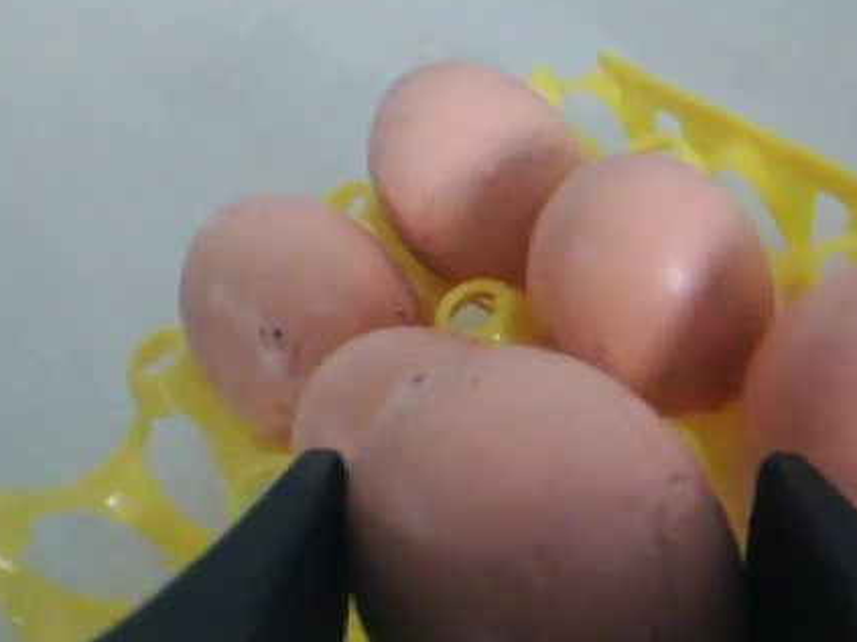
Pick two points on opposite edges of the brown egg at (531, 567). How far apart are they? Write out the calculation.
Actual size ≈ 4.0 cm
Edges: (356, 567), (740, 567)
Size in pixels = 740 - 356 = 384 px
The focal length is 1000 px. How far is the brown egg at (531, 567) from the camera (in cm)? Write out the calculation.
Depth = focal length * actual size / size in pixels = 1000 * 4.0 / 384 = 10.4 cm
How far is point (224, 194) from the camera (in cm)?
31.5
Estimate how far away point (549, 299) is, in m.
0.169
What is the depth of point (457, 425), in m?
0.103
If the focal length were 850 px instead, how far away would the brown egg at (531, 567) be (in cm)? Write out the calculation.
Depth = focal length * actual size / size in pixels = 850 * 4.0 / 384 = 8.9 cm
